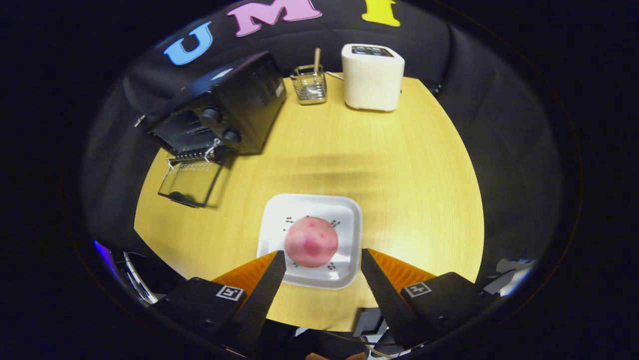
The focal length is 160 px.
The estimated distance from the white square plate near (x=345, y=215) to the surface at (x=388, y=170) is 11 centimeters.
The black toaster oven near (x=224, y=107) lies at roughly 19 centimeters from the camera.
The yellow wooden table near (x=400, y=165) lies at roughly 26 centimeters from the camera.
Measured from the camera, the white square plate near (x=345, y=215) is 24 centimeters away.
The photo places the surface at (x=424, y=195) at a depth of 23 centimeters.
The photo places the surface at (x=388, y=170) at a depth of 26 centimeters.
